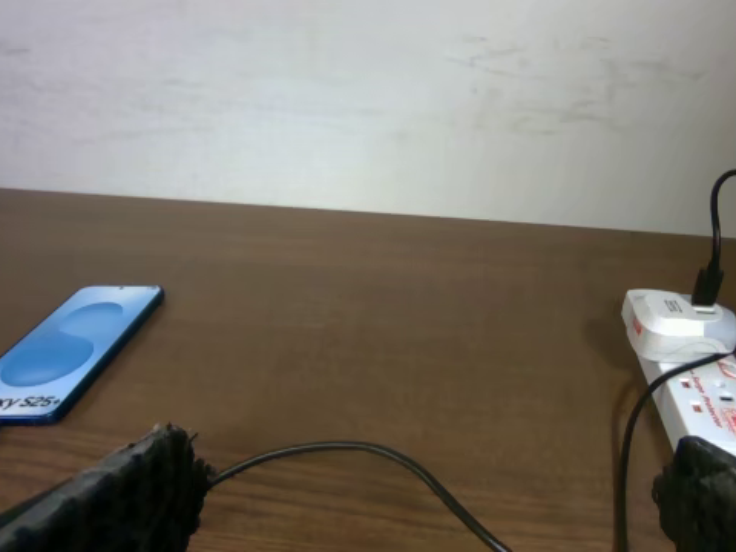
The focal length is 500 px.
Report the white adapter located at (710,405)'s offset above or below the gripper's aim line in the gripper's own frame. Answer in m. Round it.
down: 0.14 meters

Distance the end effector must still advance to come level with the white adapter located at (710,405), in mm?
180 millimeters

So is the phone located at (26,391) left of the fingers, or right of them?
left

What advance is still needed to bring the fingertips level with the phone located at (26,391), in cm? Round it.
19 centimeters

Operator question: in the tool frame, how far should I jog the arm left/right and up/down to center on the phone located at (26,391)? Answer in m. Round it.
left: 0.27 meters / down: 0.13 meters

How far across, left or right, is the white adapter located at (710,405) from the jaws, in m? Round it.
right: 0.17 meters

